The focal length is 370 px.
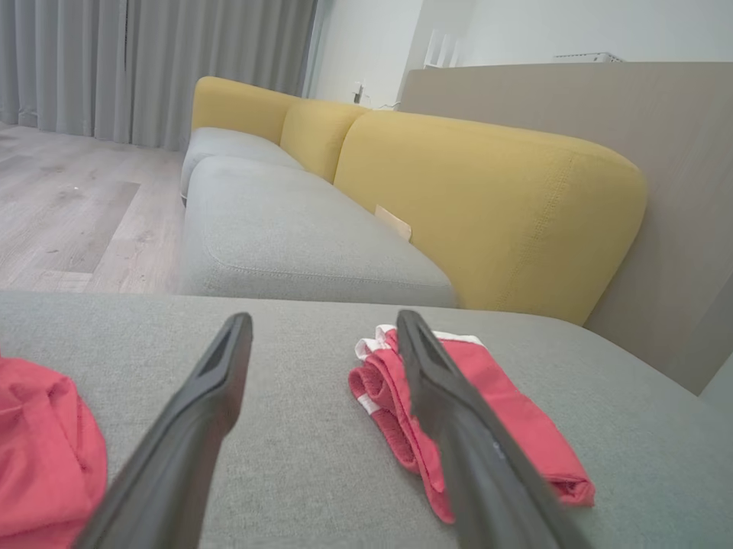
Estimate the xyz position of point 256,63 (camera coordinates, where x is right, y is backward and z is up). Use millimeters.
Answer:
(-984, -3314, 1906)

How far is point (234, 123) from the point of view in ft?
8.630

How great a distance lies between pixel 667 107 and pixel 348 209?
0.762m

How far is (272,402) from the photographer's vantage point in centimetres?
28.4

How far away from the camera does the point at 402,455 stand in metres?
0.264

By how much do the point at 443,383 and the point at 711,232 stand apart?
956 mm

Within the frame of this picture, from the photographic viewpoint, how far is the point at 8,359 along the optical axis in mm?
226

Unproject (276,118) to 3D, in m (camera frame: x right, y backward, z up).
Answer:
(-0.655, -2.682, 1.133)

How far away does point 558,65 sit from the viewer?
44.18 inches

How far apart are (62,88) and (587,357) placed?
12.753 ft

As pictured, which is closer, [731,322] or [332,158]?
[731,322]

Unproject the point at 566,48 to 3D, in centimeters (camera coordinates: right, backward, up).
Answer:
(70.7, -141.0, 80.3)

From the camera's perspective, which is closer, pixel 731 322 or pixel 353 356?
pixel 353 356

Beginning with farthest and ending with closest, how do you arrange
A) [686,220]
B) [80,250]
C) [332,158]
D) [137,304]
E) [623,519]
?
[332,158] > [80,250] > [686,220] > [137,304] > [623,519]

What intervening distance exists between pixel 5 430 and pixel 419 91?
73.99 inches

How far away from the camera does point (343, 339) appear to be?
40.3cm

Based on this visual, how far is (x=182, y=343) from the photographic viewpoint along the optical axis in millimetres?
321

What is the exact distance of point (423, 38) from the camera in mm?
1827

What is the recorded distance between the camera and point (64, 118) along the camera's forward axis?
2827 millimetres

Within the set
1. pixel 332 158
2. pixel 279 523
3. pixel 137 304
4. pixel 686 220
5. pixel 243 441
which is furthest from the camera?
pixel 332 158

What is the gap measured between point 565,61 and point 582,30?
0.296 m

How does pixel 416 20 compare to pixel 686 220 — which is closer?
pixel 686 220

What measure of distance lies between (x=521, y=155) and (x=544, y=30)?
1.027 m
